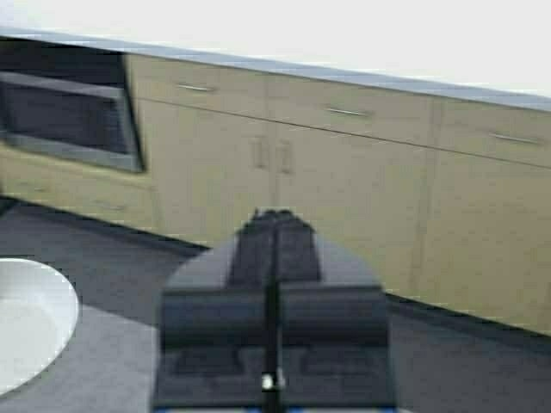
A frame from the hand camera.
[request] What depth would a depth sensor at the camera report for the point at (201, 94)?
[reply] about 1.45 m
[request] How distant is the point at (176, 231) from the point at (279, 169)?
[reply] about 0.49 m
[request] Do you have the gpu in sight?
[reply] no
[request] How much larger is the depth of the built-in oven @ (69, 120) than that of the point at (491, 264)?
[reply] about 0.38 m
